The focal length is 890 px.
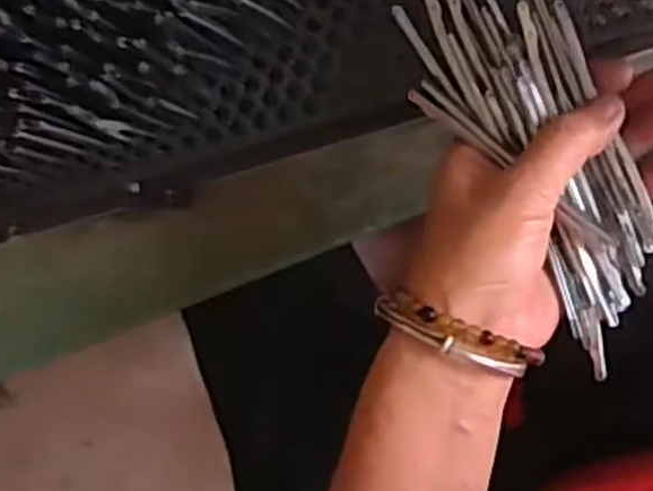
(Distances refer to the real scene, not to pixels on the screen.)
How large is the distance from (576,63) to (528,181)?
0.06 m

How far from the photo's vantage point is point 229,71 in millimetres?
405

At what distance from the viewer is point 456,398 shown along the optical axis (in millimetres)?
337

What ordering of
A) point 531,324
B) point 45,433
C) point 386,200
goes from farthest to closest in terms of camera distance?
point 45,433 → point 386,200 → point 531,324

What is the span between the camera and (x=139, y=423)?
1200 millimetres

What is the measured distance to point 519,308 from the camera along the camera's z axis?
335 millimetres

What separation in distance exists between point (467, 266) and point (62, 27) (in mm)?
194

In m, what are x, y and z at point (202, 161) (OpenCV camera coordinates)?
(-0.056, -0.039, 0.419)

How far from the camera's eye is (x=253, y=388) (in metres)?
0.57

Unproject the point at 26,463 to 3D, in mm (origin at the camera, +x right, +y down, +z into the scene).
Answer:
(-390, 284, 1230)

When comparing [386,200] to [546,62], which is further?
[386,200]

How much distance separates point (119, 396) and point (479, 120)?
3.055 feet

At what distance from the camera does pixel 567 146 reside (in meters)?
0.33

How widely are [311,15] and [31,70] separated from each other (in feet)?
0.39

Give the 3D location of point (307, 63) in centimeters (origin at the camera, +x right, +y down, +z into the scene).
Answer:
(-0.8, -8.0, 39.4)

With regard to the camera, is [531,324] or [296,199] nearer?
[531,324]

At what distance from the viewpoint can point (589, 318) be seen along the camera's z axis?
0.35 m

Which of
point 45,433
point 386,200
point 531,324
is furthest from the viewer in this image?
point 45,433

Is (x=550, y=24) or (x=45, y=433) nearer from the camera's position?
(x=550, y=24)

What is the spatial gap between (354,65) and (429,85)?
0.04 metres

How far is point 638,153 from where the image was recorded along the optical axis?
35.3 centimetres

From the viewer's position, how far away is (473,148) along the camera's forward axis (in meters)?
0.36

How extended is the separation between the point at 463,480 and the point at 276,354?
23.9cm
